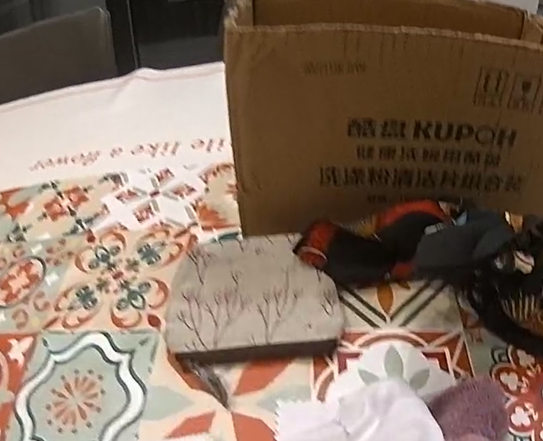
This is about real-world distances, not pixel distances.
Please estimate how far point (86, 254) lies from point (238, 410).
0.18m

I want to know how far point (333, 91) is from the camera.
0.25m

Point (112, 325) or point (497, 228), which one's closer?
Point (497, 228)

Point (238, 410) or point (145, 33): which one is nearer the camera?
Point (238, 410)

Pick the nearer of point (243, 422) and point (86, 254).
Point (243, 422)

